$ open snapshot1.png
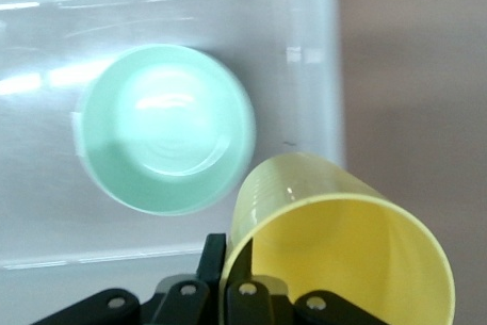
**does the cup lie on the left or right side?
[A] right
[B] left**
[B]

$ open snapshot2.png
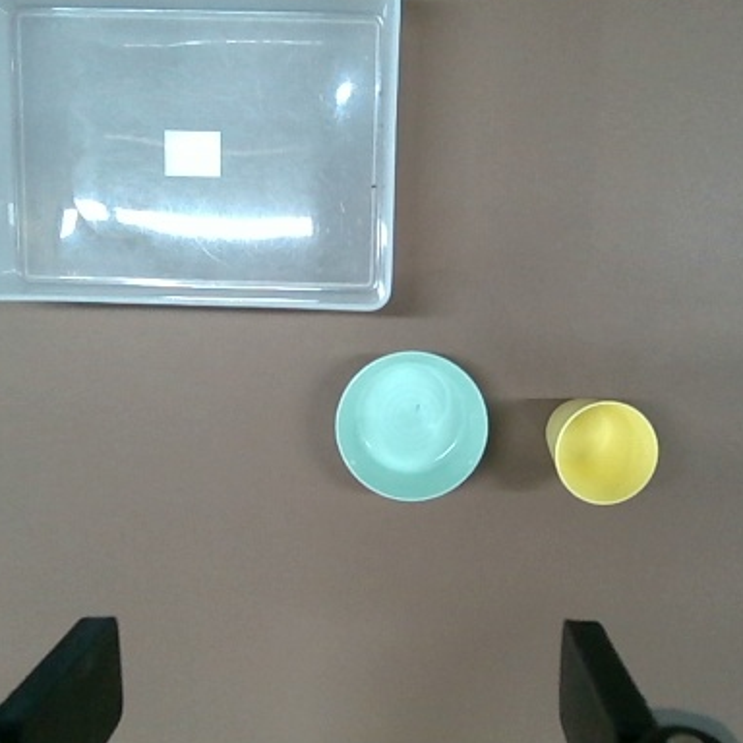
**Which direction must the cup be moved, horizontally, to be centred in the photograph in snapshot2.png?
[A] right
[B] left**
[B]

